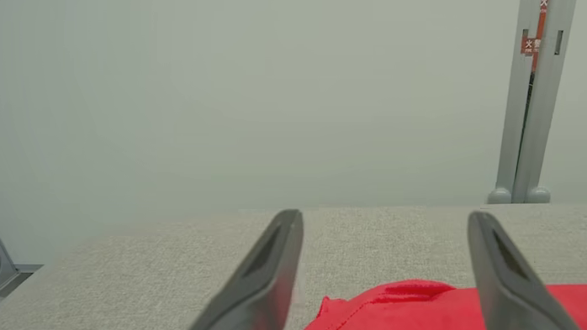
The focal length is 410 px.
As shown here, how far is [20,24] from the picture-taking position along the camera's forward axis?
0.712m

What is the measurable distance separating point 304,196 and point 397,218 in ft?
1.201

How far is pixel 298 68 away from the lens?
655mm

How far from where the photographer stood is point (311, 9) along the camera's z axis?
61.7cm

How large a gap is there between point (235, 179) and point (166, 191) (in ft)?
0.434

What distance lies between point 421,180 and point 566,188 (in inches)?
10.09

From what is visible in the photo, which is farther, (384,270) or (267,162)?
(267,162)

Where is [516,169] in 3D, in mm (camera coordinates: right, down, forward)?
(380, 4, 651)

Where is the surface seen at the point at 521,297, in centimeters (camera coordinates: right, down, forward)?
(4.3, 2.5, 7.0)

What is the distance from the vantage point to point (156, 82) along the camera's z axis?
70.9cm

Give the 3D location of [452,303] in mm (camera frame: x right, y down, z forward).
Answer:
(95, 83, 228)

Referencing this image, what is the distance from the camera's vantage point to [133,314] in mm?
306

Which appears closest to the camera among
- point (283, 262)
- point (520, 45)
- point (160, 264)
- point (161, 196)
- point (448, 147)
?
point (283, 262)

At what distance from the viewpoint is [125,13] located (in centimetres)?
67.3

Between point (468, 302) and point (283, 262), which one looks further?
point (468, 302)

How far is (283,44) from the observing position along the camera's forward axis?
2.115 ft

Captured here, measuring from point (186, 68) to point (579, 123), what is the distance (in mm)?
632

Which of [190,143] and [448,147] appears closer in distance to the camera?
[448,147]

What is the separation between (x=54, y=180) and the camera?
2.710 ft

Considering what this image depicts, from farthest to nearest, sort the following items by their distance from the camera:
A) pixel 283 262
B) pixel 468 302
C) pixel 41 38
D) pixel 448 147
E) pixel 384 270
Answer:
pixel 41 38 > pixel 448 147 > pixel 384 270 > pixel 468 302 > pixel 283 262

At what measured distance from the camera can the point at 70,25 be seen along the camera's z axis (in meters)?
0.698

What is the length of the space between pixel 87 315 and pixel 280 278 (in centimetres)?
28.6

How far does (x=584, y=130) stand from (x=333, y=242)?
517 millimetres
